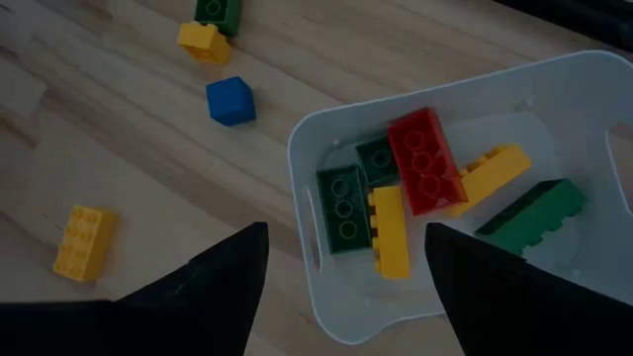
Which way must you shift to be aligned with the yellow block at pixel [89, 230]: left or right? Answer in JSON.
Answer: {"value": "left"}
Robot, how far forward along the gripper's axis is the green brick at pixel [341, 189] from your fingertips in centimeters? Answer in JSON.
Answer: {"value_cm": 13.2}
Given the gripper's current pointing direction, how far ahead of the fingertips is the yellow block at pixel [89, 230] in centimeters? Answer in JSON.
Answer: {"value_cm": 15.4}
